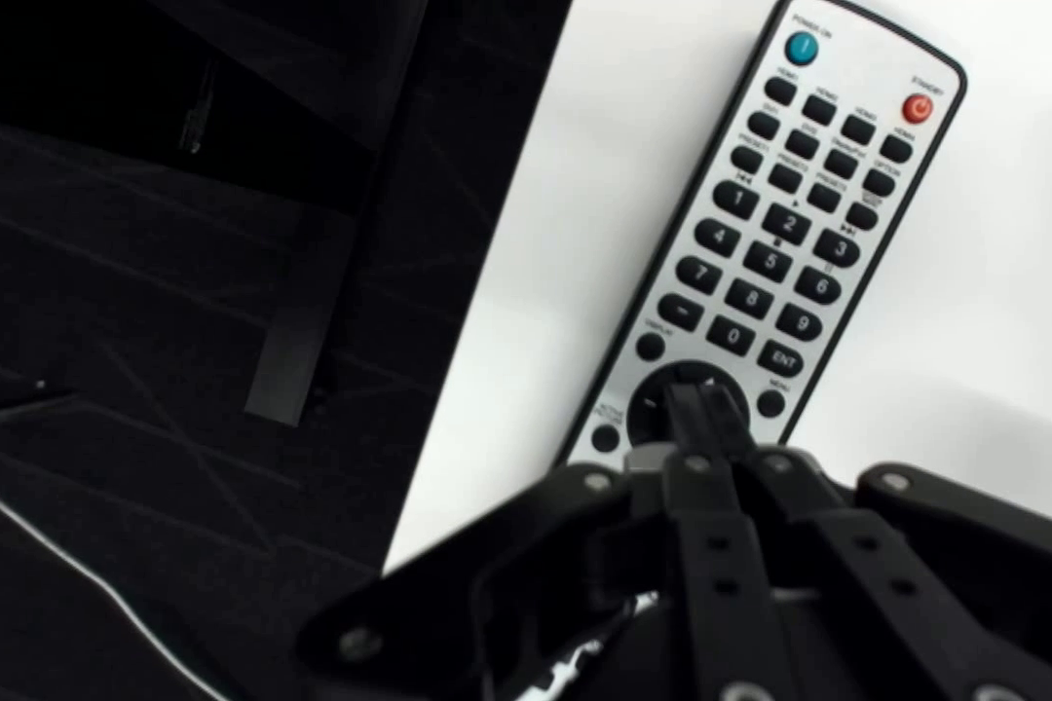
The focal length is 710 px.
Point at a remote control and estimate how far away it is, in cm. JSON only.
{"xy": [845, 100], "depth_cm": 17.5}
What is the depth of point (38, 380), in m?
0.871
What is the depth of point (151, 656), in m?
0.911
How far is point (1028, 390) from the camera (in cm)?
20.6
